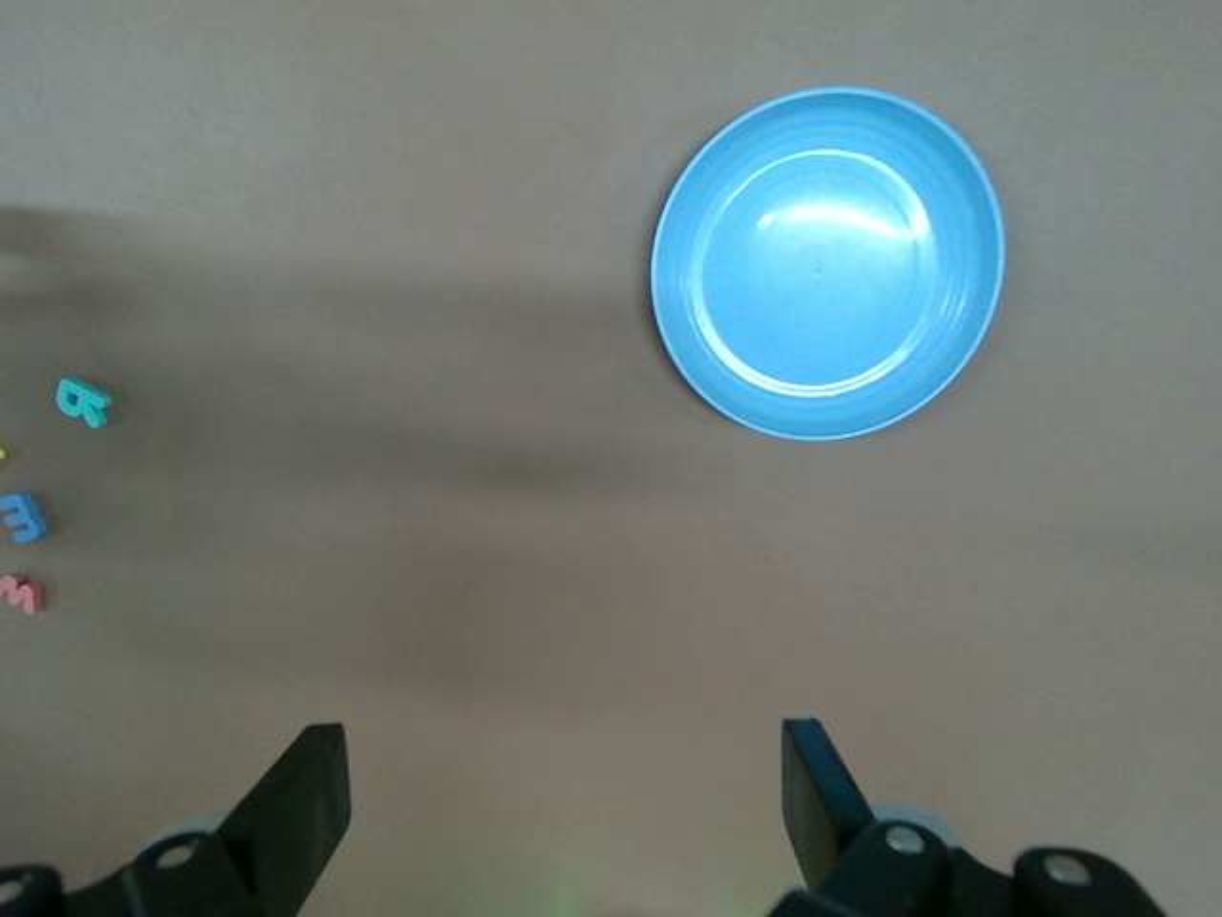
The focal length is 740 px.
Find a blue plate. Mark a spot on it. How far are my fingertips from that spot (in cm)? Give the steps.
Where the fingertips would meet: pixel (566, 730), depth ≈ 16.4 cm
Blue plate: pixel (829, 247), depth ≈ 43.6 cm
Ahead = object depth - fingertip depth = 43.6 - 16.4 = 27.2 cm
Right of the fingertips ≈ 13.8 cm
Down from the fingertips ≈ -18.7 cm
Distance = √(ahead² + right² + down²) = √(27.2² + 13.8² + (-18.7)²) = 35.8 cm
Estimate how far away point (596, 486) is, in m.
0.50
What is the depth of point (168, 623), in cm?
57.6
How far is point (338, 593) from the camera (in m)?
0.55
